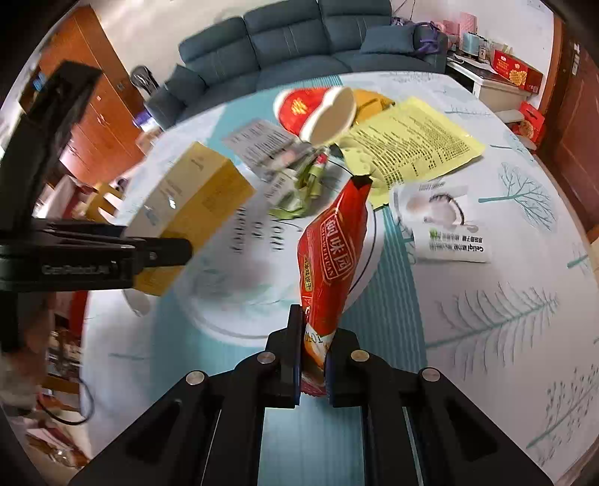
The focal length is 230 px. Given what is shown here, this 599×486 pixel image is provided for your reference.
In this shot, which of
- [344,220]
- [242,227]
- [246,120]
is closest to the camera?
[344,220]

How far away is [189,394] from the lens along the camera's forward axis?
5.5 cm

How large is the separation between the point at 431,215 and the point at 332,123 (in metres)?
0.140

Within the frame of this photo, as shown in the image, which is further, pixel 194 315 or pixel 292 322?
pixel 194 315

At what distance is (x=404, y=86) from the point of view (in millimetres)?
291

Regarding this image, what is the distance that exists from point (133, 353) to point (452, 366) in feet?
0.909

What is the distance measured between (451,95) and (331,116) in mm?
257

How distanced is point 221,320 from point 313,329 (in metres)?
0.107

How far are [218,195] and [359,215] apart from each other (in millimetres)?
131

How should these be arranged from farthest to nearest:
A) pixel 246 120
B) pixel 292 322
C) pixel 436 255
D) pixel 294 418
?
pixel 246 120
pixel 436 255
pixel 294 418
pixel 292 322

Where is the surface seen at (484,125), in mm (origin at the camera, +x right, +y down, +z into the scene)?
(251, -187, 217)

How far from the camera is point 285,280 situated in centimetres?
16.8

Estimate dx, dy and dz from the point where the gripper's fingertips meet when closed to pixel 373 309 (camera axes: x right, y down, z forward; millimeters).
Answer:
(42, 0, 18)

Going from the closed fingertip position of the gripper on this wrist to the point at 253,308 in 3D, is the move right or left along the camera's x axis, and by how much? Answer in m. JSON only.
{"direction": "left", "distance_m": 0.043}

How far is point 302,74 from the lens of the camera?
1.137 meters

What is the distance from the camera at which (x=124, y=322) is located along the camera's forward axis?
18.5 centimetres

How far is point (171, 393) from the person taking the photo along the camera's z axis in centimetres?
5.4

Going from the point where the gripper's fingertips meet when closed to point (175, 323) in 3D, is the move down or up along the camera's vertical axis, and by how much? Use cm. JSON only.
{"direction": "down", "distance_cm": 2.4}

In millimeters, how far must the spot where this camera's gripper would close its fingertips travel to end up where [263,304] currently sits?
49

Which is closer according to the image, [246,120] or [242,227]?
[242,227]

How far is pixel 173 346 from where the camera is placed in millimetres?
162

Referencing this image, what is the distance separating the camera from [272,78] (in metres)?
1.207

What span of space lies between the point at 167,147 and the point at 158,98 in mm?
1394

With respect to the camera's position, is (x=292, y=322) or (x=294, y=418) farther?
(x=294, y=418)

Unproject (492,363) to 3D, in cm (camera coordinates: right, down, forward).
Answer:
(12.7, 7.6, 10.8)

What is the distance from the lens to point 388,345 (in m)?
0.134

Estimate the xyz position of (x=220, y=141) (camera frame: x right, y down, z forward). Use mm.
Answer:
(-135, -171, 298)
